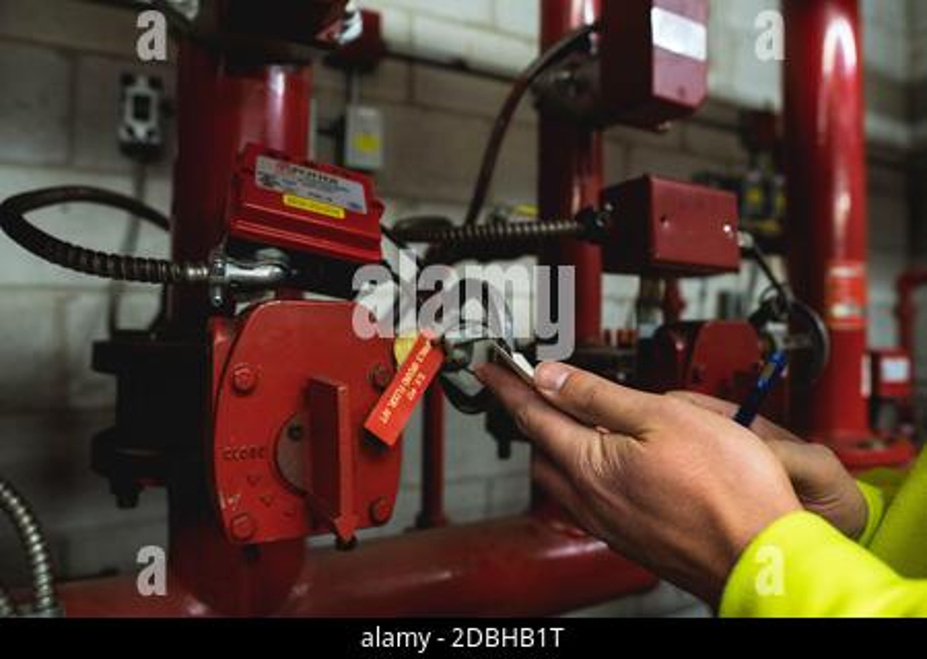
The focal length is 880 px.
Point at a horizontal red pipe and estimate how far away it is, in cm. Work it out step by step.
Pixel: (421, 577)
Opposite edges: (66, 602), (647, 573)
Size in the image = sqrt((647 - 66)^2 + (602 - 573)^2) = 582 px
True size ≈ 88.5 cm
Distance = focal length * true size / size in the image = 880 * 88.5 / 582 = 133.8 cm
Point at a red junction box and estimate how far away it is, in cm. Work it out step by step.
Pixel: (305, 206)
Opposite edges: (235, 184), (380, 231)
Size in the image = sqrt((380 - 235)^2 + (231 - 184)^2) = 152 px
True size ≈ 15.8 cm
Distance = focal length * true size / size in the image = 880 * 15.8 / 152 = 91.5 cm
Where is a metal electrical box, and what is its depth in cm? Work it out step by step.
Pixel: (670, 229)
Opposite edges: (612, 225), (738, 237)
Size in the image = sqrt((738 - 612)^2 + (237 - 225)^2) = 127 px
True size ≈ 16.6 cm
Distance = focal length * true size / size in the image = 880 * 16.6 / 127 = 115.0 cm
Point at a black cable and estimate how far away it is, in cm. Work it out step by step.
Pixel: (513, 106)
Opposite edges: (464, 223), (584, 25)
Size in the image = sqrt((584 - 464)^2 + (223 - 25)^2) = 232 px
True size ≈ 32.8 cm
Distance = focal length * true size / size in the image = 880 * 32.8 / 232 = 124.4 cm
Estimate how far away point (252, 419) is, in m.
0.851
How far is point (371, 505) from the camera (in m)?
0.905
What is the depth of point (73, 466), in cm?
149.2
